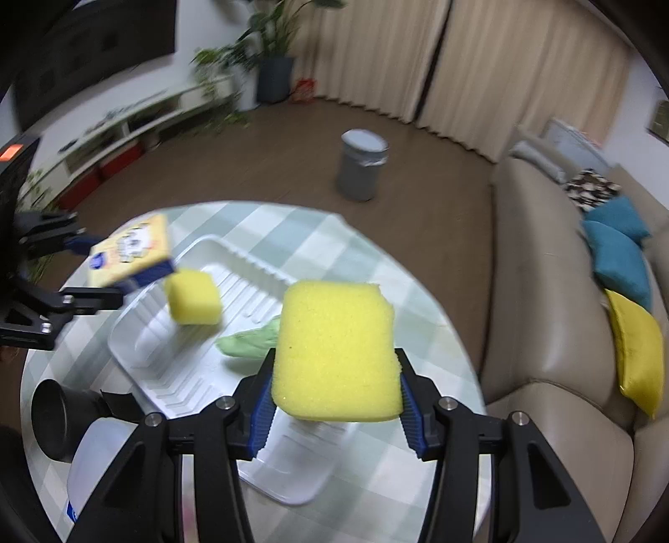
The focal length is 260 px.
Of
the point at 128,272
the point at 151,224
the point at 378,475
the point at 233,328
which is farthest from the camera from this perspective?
the point at 233,328

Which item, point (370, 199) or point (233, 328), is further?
point (370, 199)

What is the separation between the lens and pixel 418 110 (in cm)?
195.2

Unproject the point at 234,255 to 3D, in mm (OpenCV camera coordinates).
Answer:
(-122, -42, 292)

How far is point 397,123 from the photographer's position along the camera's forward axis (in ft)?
6.58

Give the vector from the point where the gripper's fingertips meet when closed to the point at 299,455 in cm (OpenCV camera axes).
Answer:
(-3.4, 11.6, 7.0)

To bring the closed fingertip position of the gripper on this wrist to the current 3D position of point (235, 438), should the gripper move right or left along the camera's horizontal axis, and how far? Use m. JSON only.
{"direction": "left", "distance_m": 0.029}

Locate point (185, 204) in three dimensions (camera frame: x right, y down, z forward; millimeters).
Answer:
(-727, -415, 1045)

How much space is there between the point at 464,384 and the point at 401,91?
8.525 ft

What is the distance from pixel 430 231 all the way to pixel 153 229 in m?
1.14

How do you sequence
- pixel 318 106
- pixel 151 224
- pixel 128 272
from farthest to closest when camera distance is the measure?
pixel 318 106 → pixel 151 224 → pixel 128 272

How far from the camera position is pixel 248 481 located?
15.7 centimetres

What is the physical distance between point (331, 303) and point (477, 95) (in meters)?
2.59

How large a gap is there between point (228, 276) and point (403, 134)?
2.15m

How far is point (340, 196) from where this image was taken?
116.4cm

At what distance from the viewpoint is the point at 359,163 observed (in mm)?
979

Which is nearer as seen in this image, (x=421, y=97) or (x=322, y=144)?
(x=322, y=144)

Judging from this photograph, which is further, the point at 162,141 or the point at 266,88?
the point at 266,88

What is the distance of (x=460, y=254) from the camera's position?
1048 millimetres

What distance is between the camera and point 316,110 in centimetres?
195.8

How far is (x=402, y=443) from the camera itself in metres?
0.22

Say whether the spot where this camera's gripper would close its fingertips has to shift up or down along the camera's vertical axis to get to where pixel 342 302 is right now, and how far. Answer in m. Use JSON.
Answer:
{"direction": "up", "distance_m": 0.031}

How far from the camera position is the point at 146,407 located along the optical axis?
0.642ft

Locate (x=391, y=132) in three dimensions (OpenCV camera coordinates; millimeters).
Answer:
(480, -1335, 1834)

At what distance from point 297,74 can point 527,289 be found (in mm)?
2869

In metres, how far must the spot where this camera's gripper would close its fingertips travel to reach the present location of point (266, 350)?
0.10

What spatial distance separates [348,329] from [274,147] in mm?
1646
